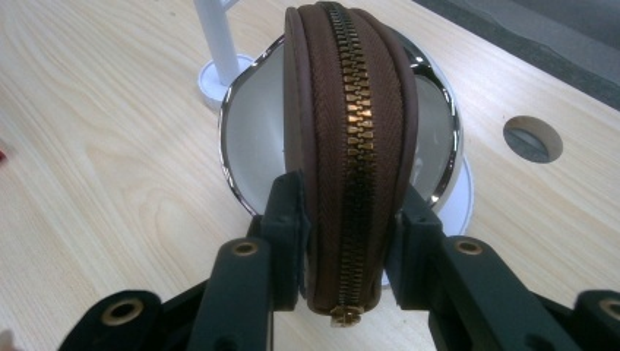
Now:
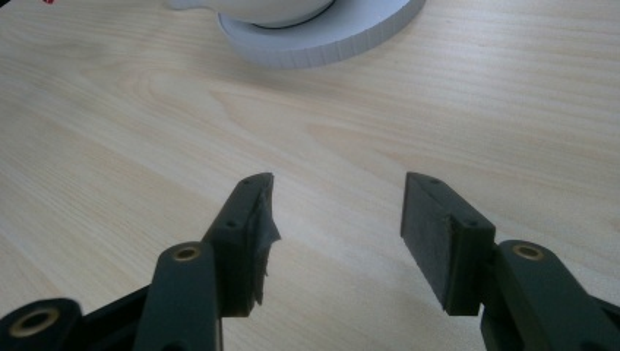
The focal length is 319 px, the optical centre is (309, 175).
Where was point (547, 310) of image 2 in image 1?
on the gripper
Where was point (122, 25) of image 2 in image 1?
[145, 97]
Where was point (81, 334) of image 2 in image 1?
on the gripper
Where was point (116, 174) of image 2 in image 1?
hidden
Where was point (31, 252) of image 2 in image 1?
out of view
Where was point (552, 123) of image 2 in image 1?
out of view
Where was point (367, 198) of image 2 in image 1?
out of view
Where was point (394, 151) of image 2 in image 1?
out of view
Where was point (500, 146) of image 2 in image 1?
out of view
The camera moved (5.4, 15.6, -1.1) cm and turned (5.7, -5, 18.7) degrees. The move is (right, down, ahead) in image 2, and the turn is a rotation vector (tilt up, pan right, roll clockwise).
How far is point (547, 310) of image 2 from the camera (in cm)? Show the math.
Match in image 1: it moves with the camera, so can't triangulate
Estimated depth: about 5.2 cm
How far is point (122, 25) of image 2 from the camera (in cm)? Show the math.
Match in image 1: (145, 97)
Lens distortion: small
Corrected for the turn = (145, 97) rotated by (-5.7, 5, -18.7) degrees = (170, 181)
Parallax in y = 181 - 25 = 156 px
Pixels from centre = 181 - 175 = 6 px
Depth = (focal length * move down - pixels from centre * move ahead) / parallax = (319 * 15.6 - 6 * (-1.1)) / 156 = (4976.4 - (-6.6)) / 156 = 4983 / 156 = 31.9 cm
